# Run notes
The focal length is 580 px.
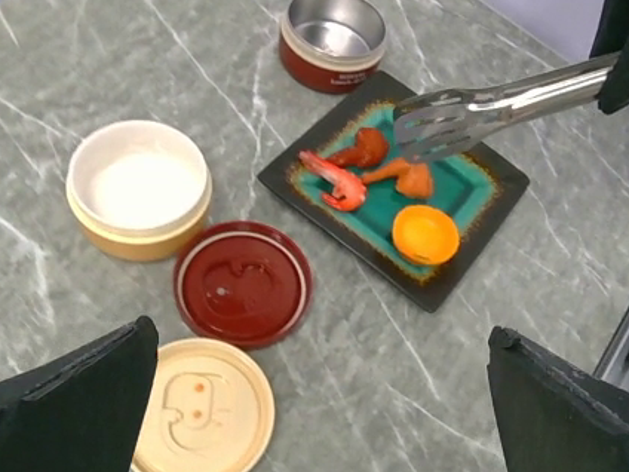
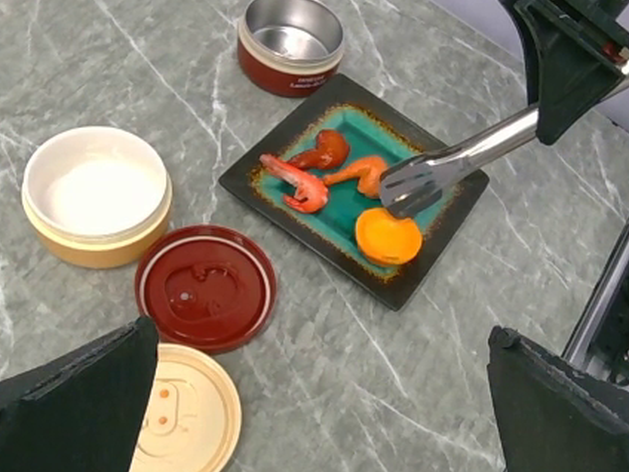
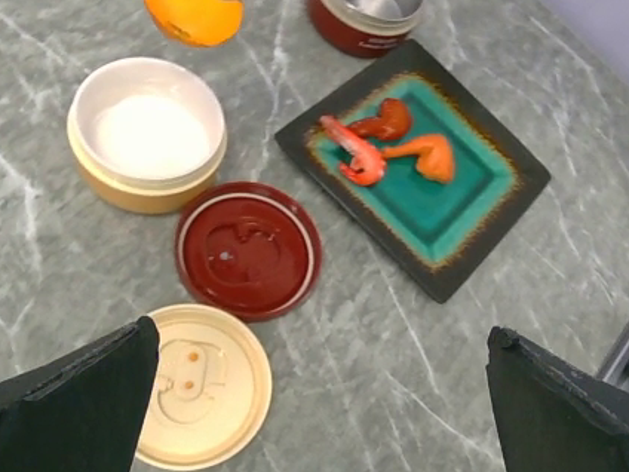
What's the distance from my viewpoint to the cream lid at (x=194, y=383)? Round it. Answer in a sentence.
Measured from the camera, the cream lid at (x=194, y=383) is 17 in away.
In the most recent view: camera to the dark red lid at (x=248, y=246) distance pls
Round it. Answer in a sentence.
The camera depth at the dark red lid at (x=248, y=246) is 19 in.
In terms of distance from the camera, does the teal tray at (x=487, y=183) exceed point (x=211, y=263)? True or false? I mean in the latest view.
true
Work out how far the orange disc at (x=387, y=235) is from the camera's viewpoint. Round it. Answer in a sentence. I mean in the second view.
Along the camera's viewing axis, the orange disc at (x=387, y=235) is 21 in out.
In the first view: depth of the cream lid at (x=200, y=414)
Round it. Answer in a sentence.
As far as I can tell, the cream lid at (x=200, y=414) is 18 in from the camera.
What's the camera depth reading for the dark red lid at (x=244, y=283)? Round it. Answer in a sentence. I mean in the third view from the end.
The estimated depth of the dark red lid at (x=244, y=283) from the camera is 20 in.
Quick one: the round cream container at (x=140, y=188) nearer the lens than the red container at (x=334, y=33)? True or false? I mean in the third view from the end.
true
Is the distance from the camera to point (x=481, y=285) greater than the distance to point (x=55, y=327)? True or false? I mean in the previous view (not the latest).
true
